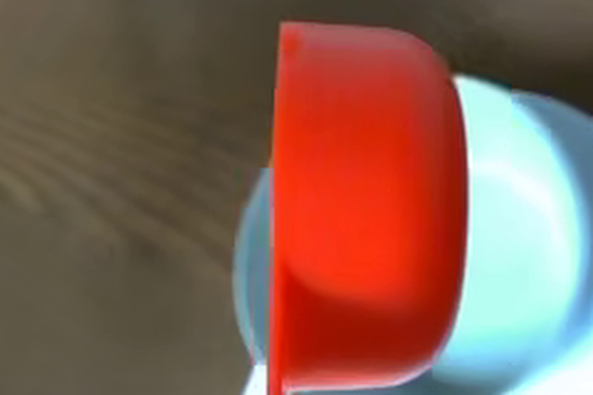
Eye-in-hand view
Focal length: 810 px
> The scoop width? Give it in inches.
0.9
> What would the scoop measure tip to tip? Give it in inches.
1.8
